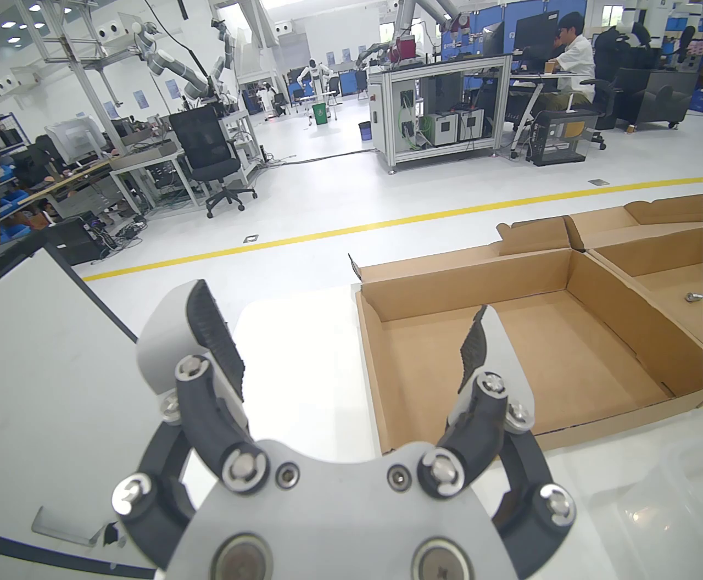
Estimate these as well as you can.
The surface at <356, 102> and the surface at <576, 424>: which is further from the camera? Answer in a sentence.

The farther one is the surface at <356, 102>.

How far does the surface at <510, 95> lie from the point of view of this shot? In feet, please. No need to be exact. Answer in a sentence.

It's roughly 9 ft from the lens.

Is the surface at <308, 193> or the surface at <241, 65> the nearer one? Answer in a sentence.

The surface at <308, 193> is closer to the camera.

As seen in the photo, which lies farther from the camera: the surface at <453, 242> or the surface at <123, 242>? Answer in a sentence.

It's the surface at <123, 242>.

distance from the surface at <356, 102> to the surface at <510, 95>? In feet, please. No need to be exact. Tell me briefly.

13 ft

